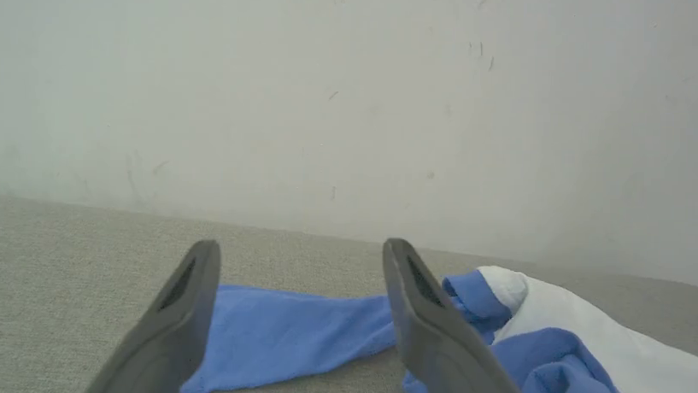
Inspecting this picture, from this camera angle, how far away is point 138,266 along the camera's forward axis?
0.317m

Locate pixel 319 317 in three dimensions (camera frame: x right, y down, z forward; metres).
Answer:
(-0.020, 0.078, 0.271)

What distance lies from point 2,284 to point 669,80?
0.750 m

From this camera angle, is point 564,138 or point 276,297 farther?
point 564,138

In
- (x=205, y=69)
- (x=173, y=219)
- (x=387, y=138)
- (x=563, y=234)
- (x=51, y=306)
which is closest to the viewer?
(x=51, y=306)

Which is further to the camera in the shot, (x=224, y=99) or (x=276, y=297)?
(x=224, y=99)

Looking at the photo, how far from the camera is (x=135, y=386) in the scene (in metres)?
0.062

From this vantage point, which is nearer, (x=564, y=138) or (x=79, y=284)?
(x=79, y=284)

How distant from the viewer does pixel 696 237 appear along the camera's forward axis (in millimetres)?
713

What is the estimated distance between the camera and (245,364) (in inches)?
9.55

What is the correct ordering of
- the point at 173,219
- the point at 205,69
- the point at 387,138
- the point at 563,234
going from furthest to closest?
the point at 563,234 > the point at 387,138 > the point at 205,69 > the point at 173,219

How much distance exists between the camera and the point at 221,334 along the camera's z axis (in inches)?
10.12

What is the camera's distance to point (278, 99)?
50.3 centimetres

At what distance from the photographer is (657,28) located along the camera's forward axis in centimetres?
52.9

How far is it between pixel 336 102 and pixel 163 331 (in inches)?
18.30

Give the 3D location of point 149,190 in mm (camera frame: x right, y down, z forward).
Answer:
(-265, -7, 536)

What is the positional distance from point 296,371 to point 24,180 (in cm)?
48.3

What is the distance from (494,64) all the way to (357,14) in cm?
17.9

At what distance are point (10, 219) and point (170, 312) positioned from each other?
1.224 ft

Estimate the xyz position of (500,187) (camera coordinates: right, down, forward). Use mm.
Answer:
(210, -12, 609)

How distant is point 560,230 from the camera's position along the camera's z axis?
0.662 m

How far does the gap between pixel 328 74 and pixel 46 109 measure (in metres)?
0.340

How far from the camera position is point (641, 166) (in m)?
0.626
